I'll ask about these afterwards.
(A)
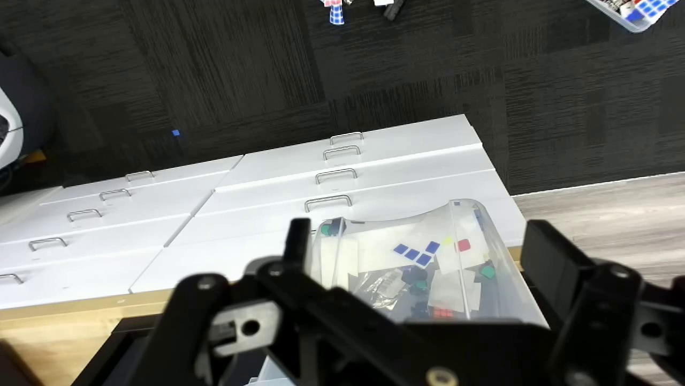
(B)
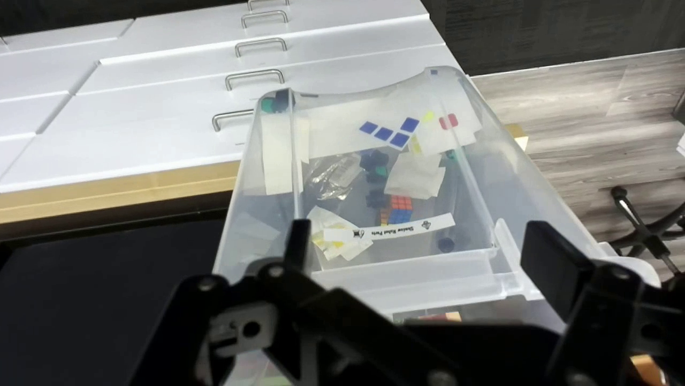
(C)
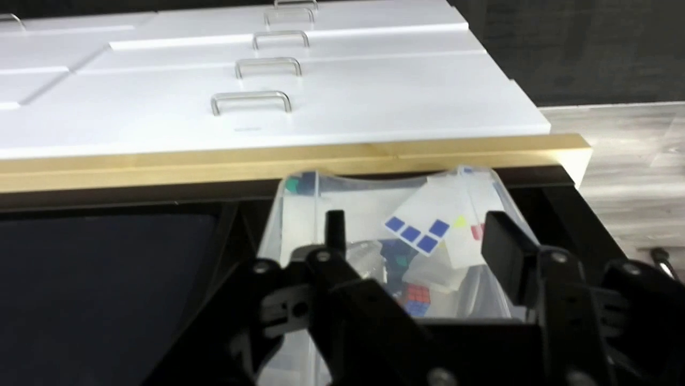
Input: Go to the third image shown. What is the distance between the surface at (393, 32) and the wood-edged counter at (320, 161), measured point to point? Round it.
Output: Approximately 0.5m.
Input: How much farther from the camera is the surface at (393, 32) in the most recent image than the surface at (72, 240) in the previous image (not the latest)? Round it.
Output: 0.3m.
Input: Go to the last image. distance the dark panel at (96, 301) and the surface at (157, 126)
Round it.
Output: Approximately 0.3m.
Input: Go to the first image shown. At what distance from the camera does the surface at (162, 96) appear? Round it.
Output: Approximately 1.5m.
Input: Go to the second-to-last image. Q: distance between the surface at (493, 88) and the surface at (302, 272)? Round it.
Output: Approximately 1.6m.
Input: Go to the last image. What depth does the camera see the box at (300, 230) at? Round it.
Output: Approximately 0.3m.
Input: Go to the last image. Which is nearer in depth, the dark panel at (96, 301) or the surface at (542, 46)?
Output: The dark panel at (96, 301).
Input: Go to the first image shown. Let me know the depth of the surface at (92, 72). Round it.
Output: Approximately 1.4m.
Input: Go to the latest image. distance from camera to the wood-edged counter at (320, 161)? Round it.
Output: Approximately 0.5m.
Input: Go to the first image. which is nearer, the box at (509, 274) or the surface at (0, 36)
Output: The box at (509, 274).
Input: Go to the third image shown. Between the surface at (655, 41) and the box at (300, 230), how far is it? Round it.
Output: Approximately 1.5m.
